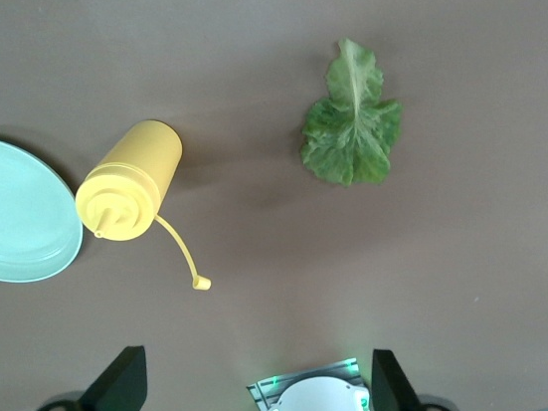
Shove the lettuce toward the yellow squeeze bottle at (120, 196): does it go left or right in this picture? Left
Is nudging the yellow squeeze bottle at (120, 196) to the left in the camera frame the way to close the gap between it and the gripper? No
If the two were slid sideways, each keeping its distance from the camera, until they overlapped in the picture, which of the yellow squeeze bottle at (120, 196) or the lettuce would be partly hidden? The lettuce
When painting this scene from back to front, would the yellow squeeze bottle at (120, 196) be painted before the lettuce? No
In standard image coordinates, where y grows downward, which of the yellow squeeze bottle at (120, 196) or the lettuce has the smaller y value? The lettuce
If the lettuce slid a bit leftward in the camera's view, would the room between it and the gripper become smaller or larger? Smaller
